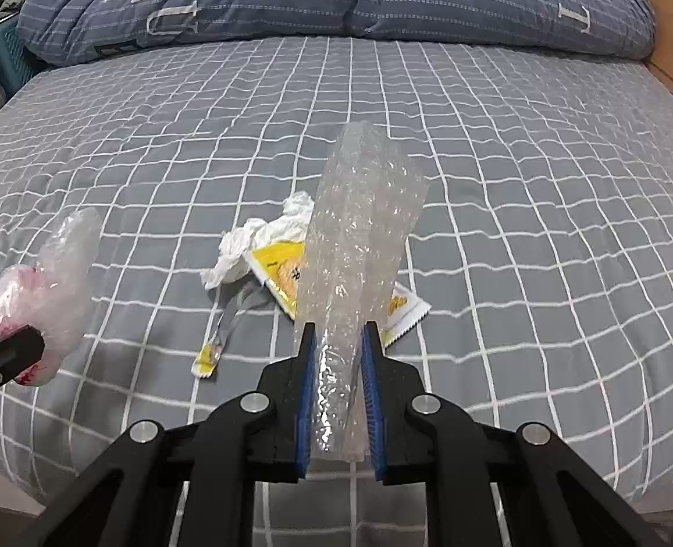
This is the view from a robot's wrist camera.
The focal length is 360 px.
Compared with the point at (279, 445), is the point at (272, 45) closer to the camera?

no

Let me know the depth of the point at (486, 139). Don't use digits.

fifteen inches

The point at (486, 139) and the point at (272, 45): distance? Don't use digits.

twenty inches

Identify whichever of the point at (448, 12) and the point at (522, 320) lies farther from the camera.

the point at (448, 12)

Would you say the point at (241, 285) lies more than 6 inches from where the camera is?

yes

